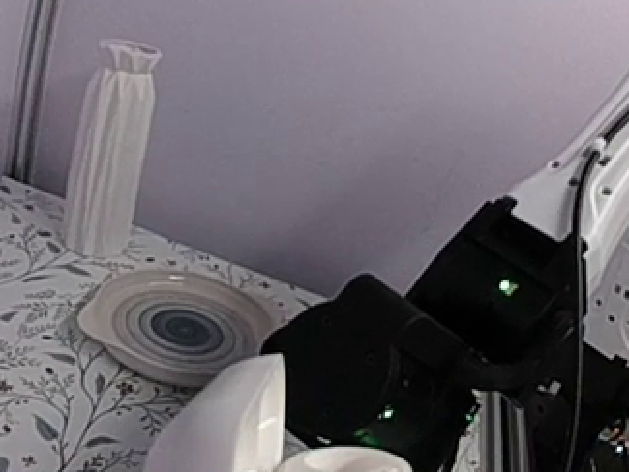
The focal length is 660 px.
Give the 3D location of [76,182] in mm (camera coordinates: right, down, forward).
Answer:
(-265, -59, 701)

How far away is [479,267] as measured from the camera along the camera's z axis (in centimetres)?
33.0

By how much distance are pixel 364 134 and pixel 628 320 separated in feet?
1.275

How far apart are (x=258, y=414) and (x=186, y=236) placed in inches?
31.65

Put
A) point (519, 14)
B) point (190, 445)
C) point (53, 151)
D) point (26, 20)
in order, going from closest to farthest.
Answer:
point (190, 445), point (519, 14), point (26, 20), point (53, 151)

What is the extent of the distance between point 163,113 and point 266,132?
14.1cm

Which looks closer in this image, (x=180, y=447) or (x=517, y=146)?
(x=180, y=447)

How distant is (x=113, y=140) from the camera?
67.7 centimetres

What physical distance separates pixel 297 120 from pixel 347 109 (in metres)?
0.064

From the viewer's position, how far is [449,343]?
0.276m

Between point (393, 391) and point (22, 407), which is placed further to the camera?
point (22, 407)

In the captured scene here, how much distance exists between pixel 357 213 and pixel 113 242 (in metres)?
0.296

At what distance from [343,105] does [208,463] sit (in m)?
0.722

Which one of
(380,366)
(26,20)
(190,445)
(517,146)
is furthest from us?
(26,20)

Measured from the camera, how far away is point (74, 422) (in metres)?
0.485

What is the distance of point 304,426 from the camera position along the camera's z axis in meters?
0.258

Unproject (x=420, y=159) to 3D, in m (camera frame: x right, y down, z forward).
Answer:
(0.126, -0.091, 0.775)

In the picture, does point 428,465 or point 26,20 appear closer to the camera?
point 428,465

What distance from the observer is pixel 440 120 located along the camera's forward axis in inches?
29.77

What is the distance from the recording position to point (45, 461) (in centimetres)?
43.9

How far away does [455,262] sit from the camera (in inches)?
13.25

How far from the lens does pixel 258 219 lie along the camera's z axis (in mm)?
845

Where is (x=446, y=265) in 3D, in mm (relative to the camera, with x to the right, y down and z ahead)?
(68, 16, 339)
